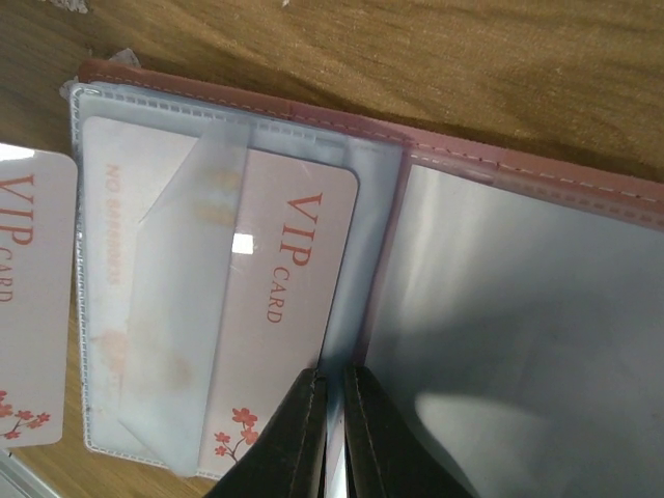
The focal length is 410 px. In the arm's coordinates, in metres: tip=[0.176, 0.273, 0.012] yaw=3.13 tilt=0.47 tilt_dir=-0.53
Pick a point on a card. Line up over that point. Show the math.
Card: pixel (37, 181)
Spot straight below the gripper: (335, 390)
Error right in the picture ≈ -0.050 m
Error up in the picture ≈ 0.049 m
Picture right, in the arm's axes = (cos(yaw), sin(yaw)) = (cos(3.13), sin(3.13)) = (-1.000, 0.012)
Picture up, in the arm's axes = (-sin(yaw), cos(yaw)) = (-0.012, -1.000)
Move = error right × picture right + error up × picture up = -0.050 × (-1.000, 0.012) + 0.049 × (-0.012, -1.000) = (0.049, -0.050) m
New position = tip + move = (0.176, 0.273) + (0.049, -0.050) = (0.225, 0.223) m
Distance to move = √(0.049² + (-0.050)²) = 0.070 m
Lined up to begin with (within 0.02 m)? 0.070 ≥ 0.02, so no
